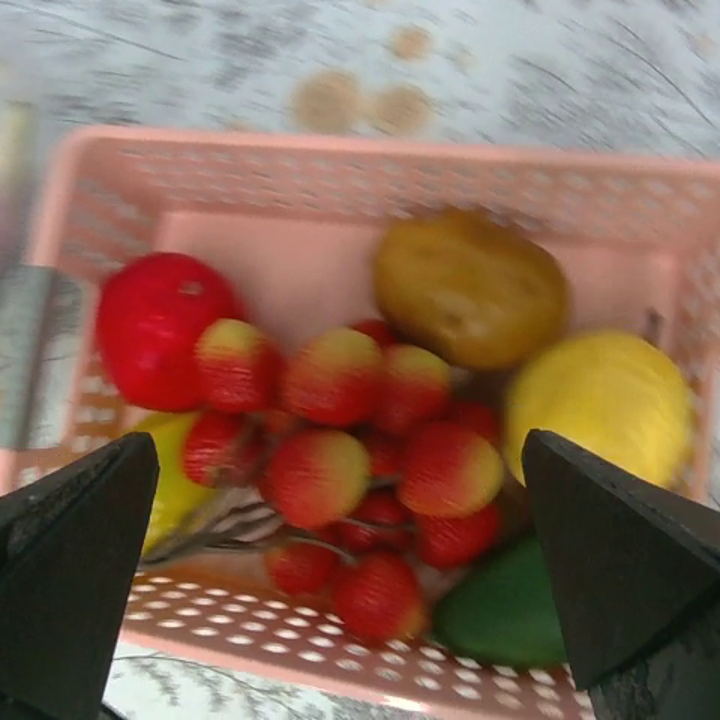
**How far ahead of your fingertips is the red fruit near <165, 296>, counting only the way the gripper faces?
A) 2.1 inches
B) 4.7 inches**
B

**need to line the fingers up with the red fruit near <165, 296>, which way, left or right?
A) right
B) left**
B

